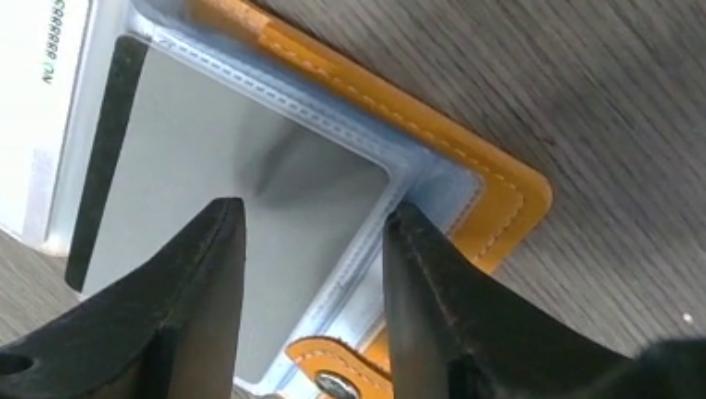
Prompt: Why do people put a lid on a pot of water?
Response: A lid traps heat so the water boils faster.

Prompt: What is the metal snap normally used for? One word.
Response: Fastening

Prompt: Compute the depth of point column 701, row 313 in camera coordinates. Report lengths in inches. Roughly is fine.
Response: 6 in

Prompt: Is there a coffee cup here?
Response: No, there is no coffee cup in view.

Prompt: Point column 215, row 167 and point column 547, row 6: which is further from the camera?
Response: point column 215, row 167

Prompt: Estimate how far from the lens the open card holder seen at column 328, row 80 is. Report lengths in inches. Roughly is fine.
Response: 5 in

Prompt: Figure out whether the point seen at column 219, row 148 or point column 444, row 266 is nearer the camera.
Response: point column 444, row 266

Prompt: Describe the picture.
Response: Two dark gripper fingers reach over an open card holder with clear sleeves and orange-brown stitched trim, holding cards, on a grey wood-grain surface.

